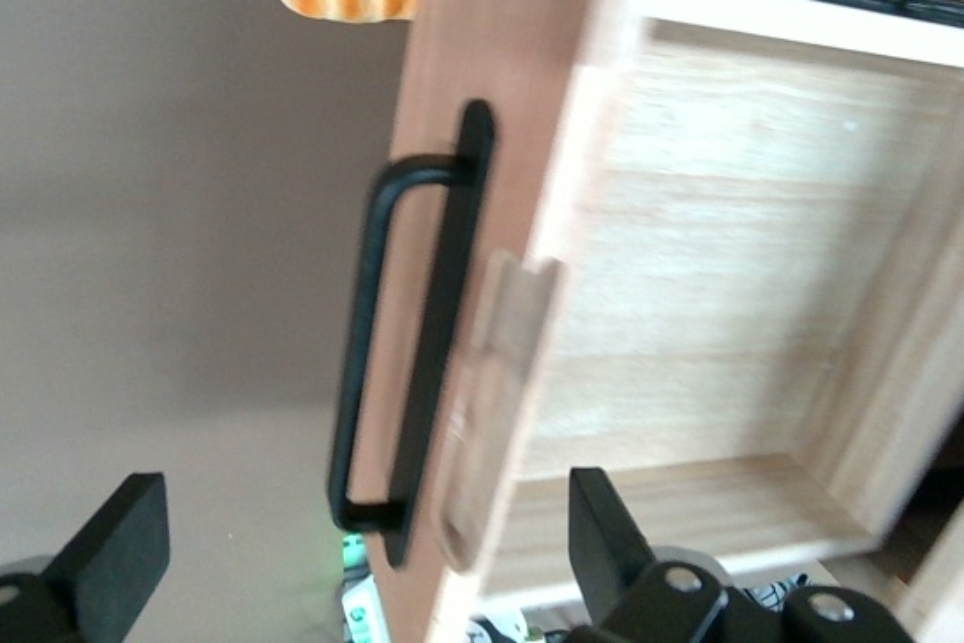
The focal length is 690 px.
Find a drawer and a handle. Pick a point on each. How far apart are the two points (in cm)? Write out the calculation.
Drawer: pixel (716, 268), depth ≈ 36.0 cm
Handle: pixel (462, 171), depth ≈ 22.2 cm
Gap in the image plane ≈ 14.9 cm
Depth gap = 36.0 − 22.2 = 13.8 cm
Straight-line distance = √(gap in the image plane² + depth gap²) = √(14.9² + 13.8²) = 20.3 cm
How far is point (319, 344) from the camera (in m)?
0.56
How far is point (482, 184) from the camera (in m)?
0.22
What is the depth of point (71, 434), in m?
0.53
